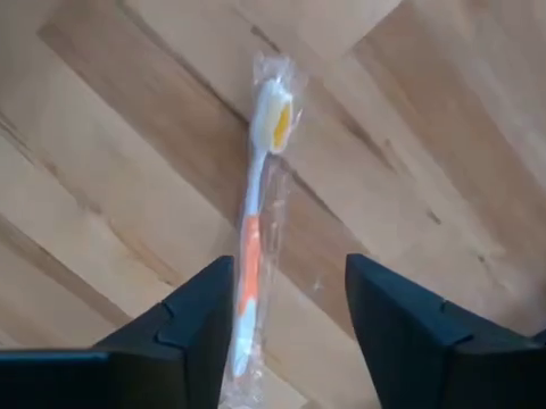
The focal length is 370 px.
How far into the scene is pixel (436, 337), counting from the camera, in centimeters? 6.2cm.
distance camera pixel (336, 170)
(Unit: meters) 0.180m.
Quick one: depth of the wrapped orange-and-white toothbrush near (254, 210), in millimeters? 185mm.
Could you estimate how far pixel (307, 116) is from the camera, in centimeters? 17.1cm.
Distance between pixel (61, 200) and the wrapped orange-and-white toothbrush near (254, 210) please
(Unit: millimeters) 98mm.
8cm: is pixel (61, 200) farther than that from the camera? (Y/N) Y.
